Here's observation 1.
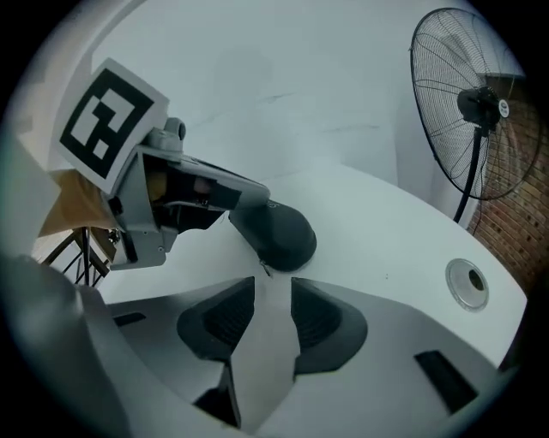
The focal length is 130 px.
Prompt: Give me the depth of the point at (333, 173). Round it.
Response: Approximately 0.40 m.

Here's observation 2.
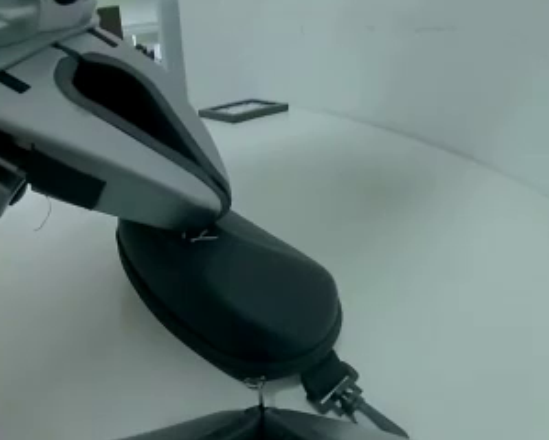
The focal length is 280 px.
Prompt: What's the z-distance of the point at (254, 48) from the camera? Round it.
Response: Approximately 0.67 m.

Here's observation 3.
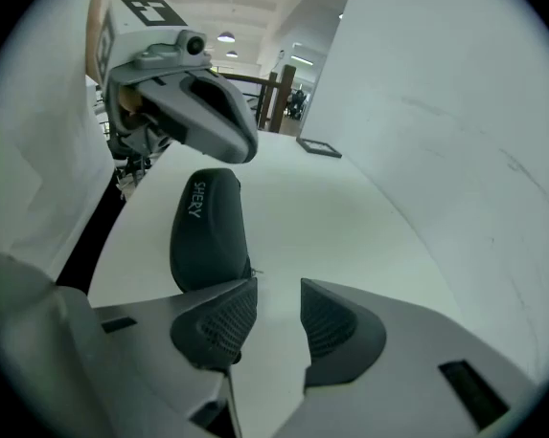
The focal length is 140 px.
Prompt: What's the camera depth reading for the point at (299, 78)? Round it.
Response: Approximately 3.39 m.

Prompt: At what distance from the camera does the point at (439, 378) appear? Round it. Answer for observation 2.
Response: Approximately 0.12 m.

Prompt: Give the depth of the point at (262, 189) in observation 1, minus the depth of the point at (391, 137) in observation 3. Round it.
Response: -0.18 m.

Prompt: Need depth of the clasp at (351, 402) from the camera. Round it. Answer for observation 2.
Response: Approximately 0.11 m.

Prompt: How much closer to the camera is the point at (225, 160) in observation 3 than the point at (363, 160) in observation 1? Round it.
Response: 0.35 m.

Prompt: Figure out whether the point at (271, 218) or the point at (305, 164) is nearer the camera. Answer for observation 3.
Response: The point at (271, 218).

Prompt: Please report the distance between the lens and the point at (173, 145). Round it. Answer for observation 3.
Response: Approximately 0.32 m.

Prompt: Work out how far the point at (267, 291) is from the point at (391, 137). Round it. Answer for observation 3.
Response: Approximately 0.52 m.

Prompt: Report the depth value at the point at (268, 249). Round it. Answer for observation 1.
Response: Approximately 0.13 m.

